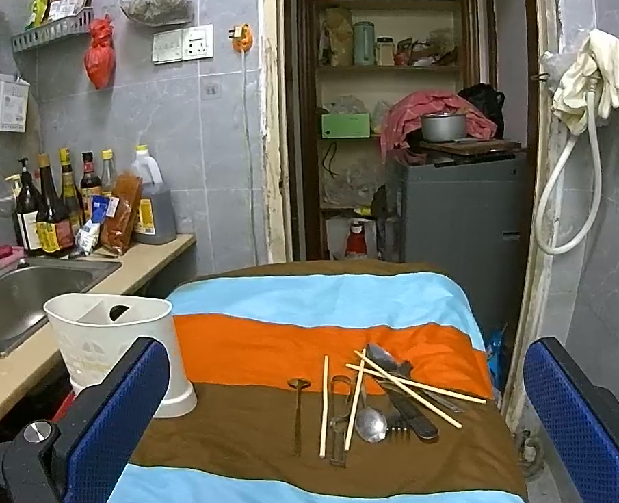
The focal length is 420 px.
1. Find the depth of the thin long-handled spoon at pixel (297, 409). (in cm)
about 46.1 centimetres
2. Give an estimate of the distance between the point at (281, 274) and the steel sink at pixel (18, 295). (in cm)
about 71.3 centimetres
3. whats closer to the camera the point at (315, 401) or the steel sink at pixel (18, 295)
the point at (315, 401)
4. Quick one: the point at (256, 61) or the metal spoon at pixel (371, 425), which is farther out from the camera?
the point at (256, 61)
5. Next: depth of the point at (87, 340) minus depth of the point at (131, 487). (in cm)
about 8.8 centimetres
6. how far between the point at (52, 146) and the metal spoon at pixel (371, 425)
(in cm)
about 119.7 centimetres
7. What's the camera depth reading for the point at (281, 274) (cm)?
about 78.9 centimetres
